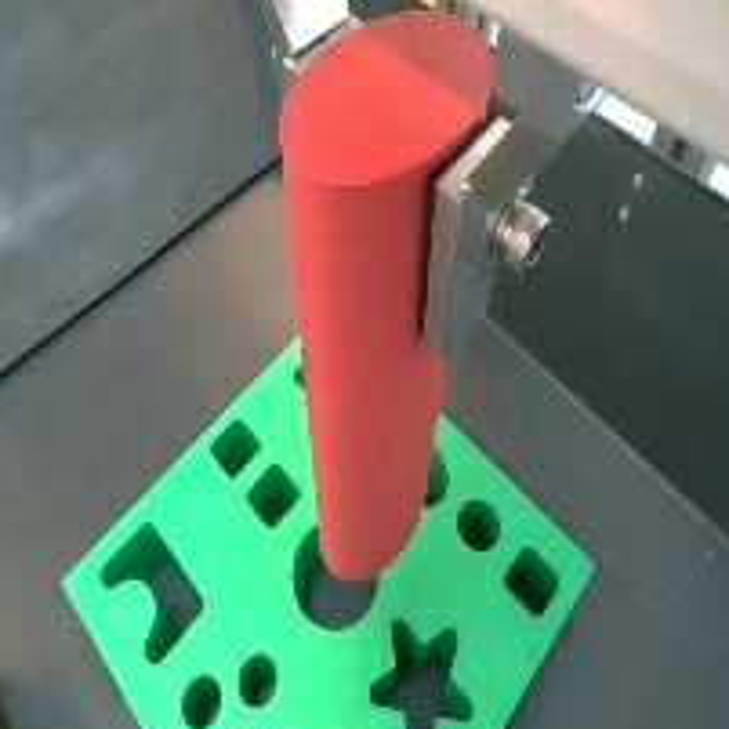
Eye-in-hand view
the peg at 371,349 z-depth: 0.131 m.
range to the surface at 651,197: 0.365 m.
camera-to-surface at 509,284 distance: 0.463 m.
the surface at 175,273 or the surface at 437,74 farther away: The surface at 175,273.
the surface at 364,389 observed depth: 0.139 m.
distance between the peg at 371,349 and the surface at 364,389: 0.011 m.
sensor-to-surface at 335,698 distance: 0.304 m.
